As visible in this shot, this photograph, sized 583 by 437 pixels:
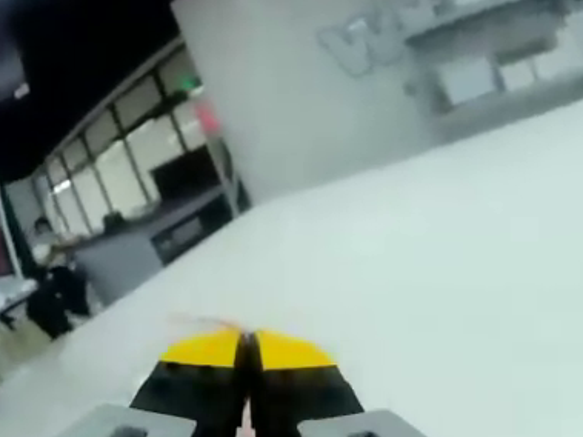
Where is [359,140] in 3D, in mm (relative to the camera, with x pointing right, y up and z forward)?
(557, 610, 2549)

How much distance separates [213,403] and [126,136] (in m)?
4.55

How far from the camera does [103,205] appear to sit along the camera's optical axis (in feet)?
14.55

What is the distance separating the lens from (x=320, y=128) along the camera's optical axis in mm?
2599

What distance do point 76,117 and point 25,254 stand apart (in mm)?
4568

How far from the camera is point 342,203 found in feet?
2.56

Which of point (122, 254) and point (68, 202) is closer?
point (122, 254)

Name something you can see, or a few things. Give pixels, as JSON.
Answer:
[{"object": "white table", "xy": [525, 260]}]

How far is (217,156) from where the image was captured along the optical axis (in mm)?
2724

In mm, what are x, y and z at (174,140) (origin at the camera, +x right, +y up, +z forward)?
(-1410, 936, 3706)

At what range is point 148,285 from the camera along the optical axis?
0.69 metres

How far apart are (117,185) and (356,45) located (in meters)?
3.71

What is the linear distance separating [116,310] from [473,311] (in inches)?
24.70

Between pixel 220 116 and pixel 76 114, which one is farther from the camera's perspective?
pixel 76 114

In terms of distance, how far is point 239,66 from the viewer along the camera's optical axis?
253.4cm

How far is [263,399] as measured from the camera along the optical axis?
0.248 feet

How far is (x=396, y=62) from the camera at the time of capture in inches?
89.25

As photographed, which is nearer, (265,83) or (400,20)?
(400,20)
